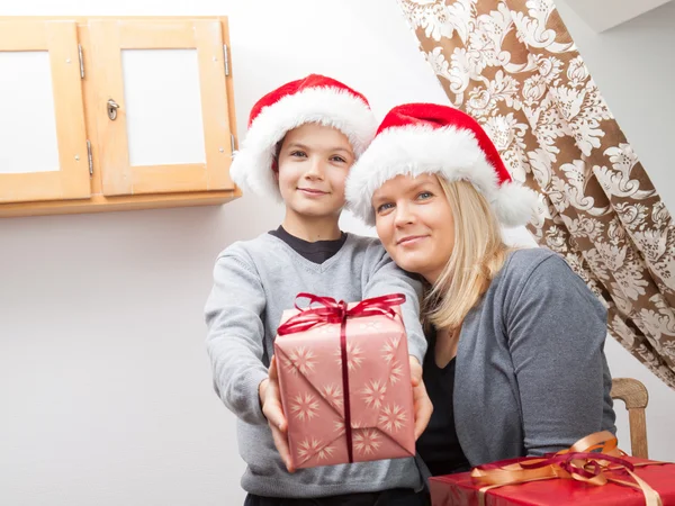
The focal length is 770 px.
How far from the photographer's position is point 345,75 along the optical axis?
2.29 m

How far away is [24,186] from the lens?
6.19 feet

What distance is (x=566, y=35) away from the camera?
153 cm

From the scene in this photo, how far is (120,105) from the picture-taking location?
1929 mm

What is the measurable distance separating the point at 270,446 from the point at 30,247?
115 centimetres

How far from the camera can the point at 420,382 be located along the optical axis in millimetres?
1090

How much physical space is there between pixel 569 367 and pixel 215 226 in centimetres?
126

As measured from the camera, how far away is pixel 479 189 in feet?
4.54

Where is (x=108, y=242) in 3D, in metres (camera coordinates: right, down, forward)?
(-0.64, -0.03, 2.15)

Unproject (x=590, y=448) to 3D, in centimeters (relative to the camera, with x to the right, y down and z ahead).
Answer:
(35, 27, 106)

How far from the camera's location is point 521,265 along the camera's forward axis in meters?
1.28

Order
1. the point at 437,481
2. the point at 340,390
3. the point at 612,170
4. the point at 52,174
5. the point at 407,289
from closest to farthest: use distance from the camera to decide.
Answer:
the point at 340,390 < the point at 437,481 < the point at 407,289 < the point at 612,170 < the point at 52,174

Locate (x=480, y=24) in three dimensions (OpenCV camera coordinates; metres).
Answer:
(0.31, -0.49, 1.65)

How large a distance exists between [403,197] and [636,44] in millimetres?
1017

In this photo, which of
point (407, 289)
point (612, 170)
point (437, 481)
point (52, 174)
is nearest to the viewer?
point (437, 481)

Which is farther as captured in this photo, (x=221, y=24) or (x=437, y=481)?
(x=221, y=24)

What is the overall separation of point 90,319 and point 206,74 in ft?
2.46

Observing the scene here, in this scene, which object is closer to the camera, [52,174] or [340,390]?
[340,390]

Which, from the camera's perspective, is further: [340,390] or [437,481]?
[437,481]

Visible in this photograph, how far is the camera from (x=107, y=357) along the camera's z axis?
2.15 metres

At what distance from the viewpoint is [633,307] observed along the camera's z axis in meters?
1.93

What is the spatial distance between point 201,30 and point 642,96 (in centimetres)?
114

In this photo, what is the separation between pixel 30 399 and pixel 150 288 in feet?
1.44
